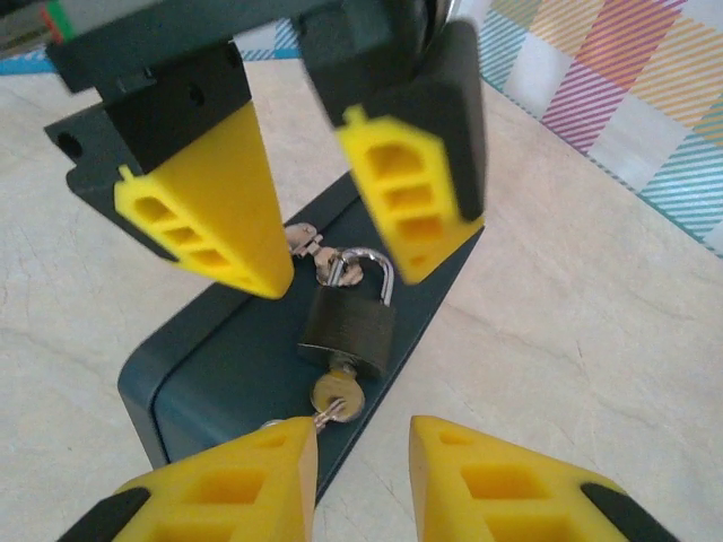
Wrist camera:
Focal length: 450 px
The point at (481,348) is 0.0 centimetres above the table.
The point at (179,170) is 19.4 centimetres above the table.
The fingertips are 17.5 centimetres off the table.
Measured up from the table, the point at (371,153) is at 21.8 centimetres.
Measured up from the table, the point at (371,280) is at 12.8 centimetres.
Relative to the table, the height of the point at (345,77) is 23.3 centimetres.
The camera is 26.6 centimetres above the table.
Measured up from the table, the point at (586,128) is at 2.0 centimetres.
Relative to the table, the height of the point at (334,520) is 0.0 centimetres.
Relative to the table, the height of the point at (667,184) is 2.2 centimetres.
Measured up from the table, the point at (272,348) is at 12.7 centimetres.
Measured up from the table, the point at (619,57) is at 10.7 centimetres.
